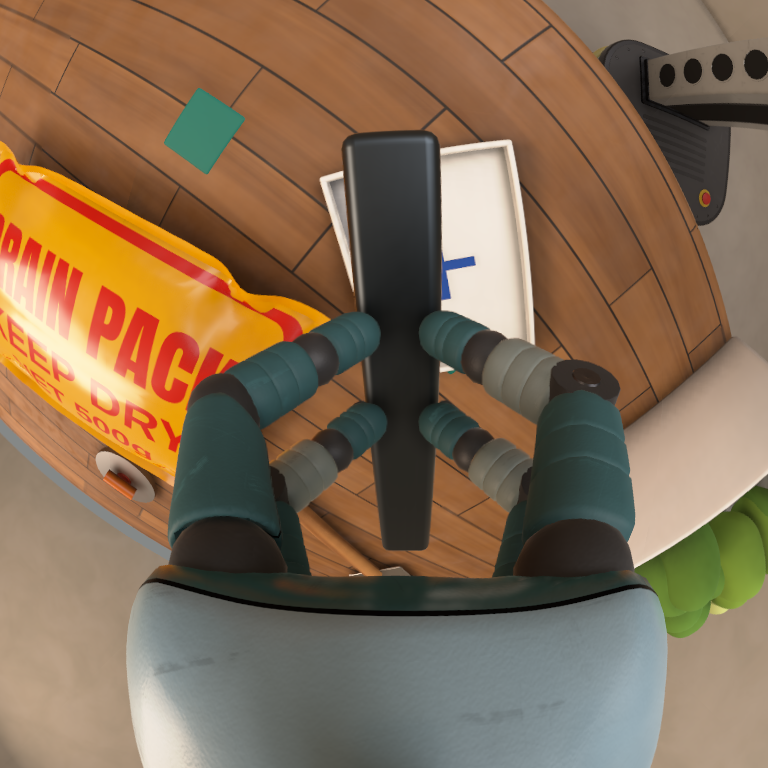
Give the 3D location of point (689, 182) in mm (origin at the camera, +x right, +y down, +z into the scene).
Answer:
(749, -494, 534)

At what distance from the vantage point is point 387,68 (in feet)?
0.598

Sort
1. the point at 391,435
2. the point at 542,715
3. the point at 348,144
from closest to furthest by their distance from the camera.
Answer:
the point at 542,715, the point at 348,144, the point at 391,435

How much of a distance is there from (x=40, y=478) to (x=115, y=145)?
3.130 metres

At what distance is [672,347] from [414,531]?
33.6cm

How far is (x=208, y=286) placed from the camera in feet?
0.817

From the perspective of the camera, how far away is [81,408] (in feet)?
0.960

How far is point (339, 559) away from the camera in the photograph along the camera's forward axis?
1.780 feet

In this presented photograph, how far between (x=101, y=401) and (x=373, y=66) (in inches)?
15.04

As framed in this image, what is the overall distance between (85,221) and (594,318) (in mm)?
465

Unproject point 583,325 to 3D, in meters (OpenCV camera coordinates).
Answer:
(0.185, -0.054, 0.290)

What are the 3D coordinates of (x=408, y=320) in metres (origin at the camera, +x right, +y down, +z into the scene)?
(0.008, -0.021, 0.118)

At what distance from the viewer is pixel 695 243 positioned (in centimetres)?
22.8

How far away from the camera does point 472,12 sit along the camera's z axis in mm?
149

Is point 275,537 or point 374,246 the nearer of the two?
point 275,537

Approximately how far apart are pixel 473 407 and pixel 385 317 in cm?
25.1

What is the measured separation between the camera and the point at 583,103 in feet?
0.593

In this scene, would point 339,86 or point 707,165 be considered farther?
point 707,165

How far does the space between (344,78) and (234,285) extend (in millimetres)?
180

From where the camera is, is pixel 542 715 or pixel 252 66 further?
pixel 252 66

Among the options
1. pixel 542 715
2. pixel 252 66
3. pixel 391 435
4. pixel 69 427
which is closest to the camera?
pixel 542 715

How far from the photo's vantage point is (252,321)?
26.9cm

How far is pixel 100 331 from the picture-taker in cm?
23.7
